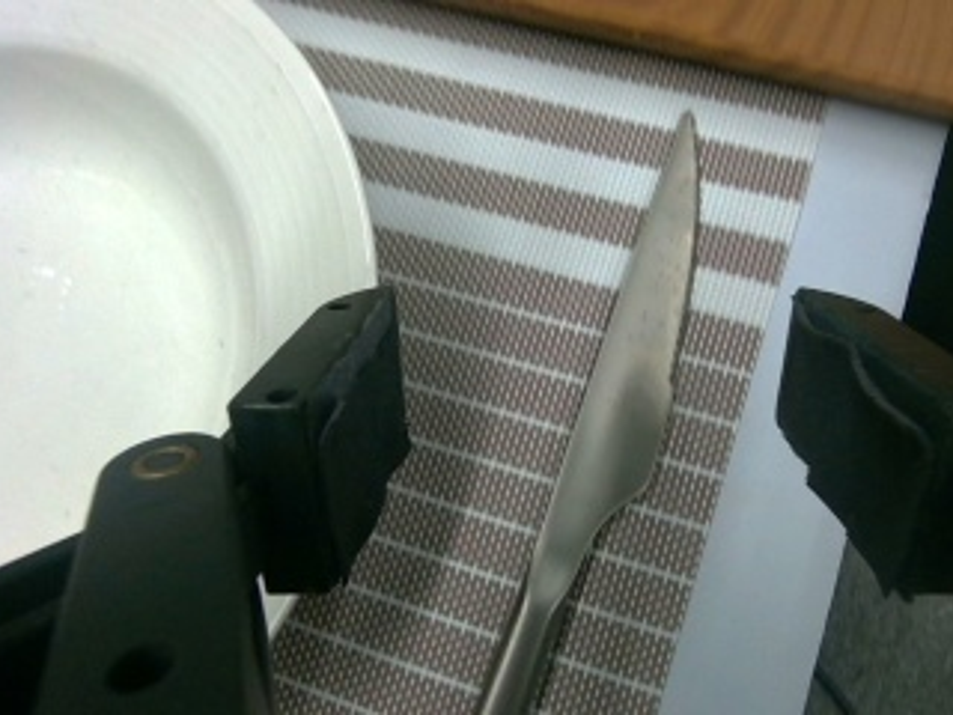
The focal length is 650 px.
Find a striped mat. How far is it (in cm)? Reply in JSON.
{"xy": [543, 210], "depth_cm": 17.0}
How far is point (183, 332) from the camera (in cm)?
16.6
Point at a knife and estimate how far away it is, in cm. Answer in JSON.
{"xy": [617, 403], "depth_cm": 15.8}
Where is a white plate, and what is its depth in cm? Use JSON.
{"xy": [78, 251], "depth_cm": 17.2}
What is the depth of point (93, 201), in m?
0.174
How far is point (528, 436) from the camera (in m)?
0.161
